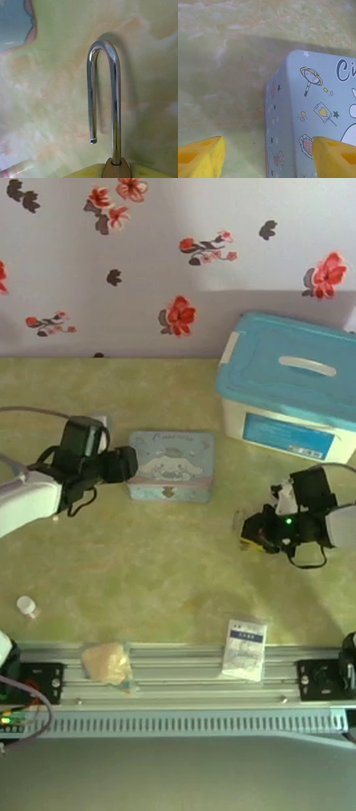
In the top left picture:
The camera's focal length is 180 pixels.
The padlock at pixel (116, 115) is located 0.03m from the end effector's fingertips.
